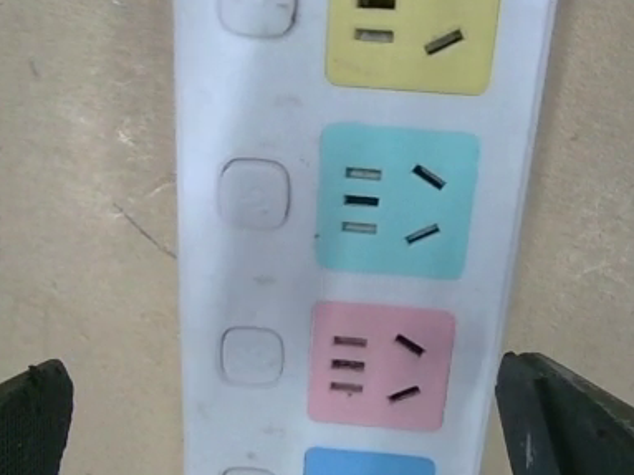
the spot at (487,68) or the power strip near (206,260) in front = The spot at (487,68).
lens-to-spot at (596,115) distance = 17.5 centimeters.
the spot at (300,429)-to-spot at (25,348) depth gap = 3.7 centimeters.
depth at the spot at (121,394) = 22.0 centimeters.
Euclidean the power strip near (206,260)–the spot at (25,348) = 8.6 centimeters.
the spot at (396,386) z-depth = 17.3 centimeters.
